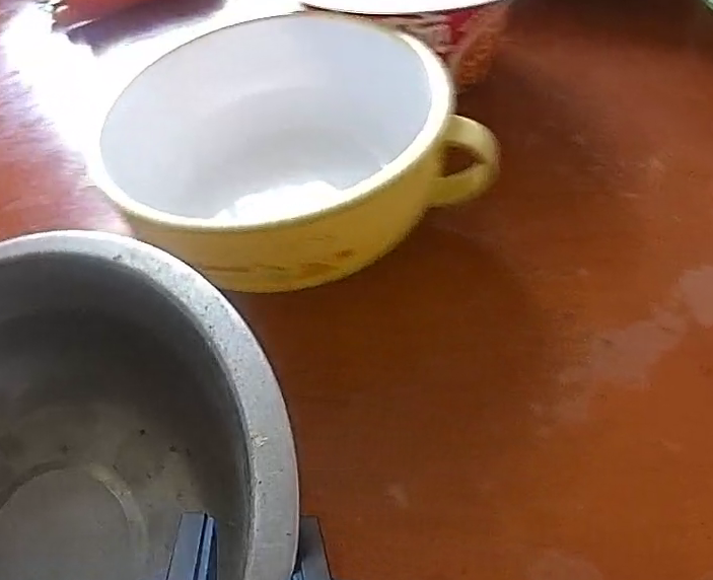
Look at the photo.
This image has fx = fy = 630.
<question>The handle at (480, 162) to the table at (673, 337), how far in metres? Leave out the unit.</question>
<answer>0.081</answer>
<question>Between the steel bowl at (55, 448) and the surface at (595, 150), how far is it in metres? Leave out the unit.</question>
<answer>0.217</answer>
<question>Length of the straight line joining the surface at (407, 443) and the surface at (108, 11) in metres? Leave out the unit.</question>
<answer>0.315</answer>
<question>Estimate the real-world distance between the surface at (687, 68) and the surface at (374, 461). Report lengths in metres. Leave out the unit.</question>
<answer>0.248</answer>
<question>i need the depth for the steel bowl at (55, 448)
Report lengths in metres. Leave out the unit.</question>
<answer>0.155</answer>
